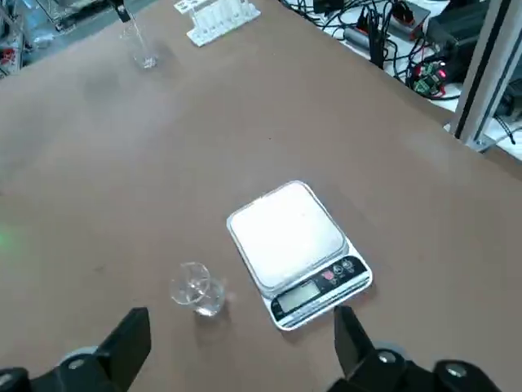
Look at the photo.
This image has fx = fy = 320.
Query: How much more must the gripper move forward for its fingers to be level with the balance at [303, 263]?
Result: The balance at [303, 263] is 0.276 meters ahead.
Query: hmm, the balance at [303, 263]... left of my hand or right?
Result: The balance at [303, 263]? right.
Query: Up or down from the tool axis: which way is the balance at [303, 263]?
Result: It's down in the gripper's frame.
